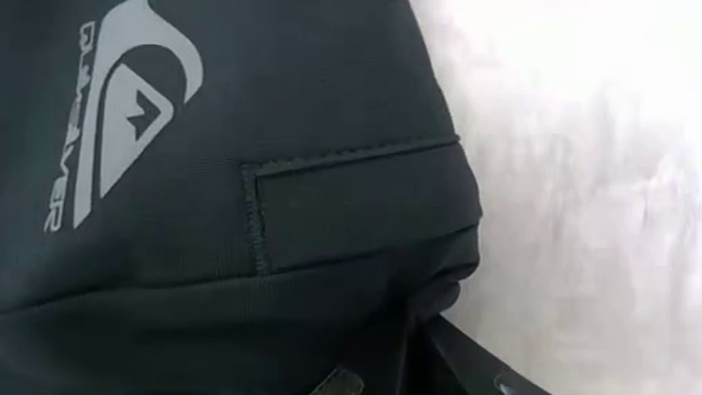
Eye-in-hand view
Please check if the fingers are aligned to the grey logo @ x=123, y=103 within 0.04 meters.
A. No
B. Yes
A. No
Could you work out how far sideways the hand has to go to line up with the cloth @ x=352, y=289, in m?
0.014 meters left
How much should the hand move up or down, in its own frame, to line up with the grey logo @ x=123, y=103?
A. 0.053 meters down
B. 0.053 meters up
B. 0.053 meters up
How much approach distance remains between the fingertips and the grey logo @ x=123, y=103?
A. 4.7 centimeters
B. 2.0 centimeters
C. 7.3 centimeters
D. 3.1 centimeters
B. 2.0 centimeters
